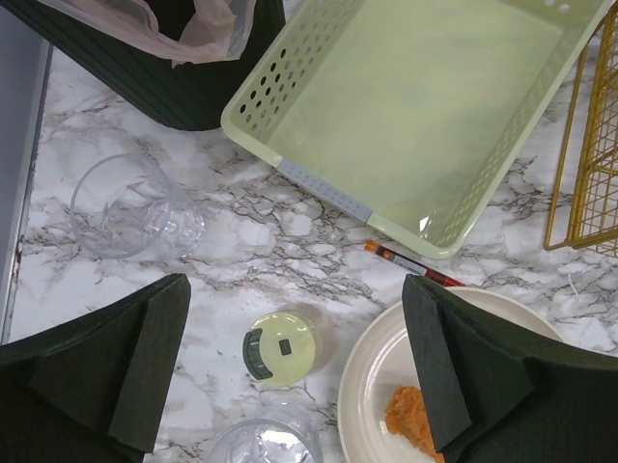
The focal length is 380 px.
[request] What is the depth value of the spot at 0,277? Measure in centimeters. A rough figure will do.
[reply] 41 centimeters.
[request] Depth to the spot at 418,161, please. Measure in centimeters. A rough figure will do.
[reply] 36 centimeters.
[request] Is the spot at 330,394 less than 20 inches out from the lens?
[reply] Yes.
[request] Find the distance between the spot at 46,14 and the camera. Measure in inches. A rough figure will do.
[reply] 9 inches.
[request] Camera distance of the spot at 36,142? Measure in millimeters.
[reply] 438 millimeters.
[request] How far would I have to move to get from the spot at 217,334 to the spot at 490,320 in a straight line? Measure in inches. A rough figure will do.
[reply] 12 inches.
